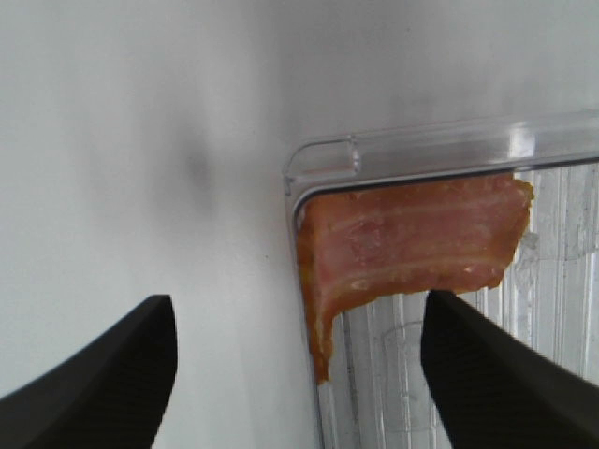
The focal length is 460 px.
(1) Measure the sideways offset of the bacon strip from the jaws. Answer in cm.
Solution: I'd say 2.9cm right.
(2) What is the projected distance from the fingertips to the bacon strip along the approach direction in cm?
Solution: Around 5.6cm forward.
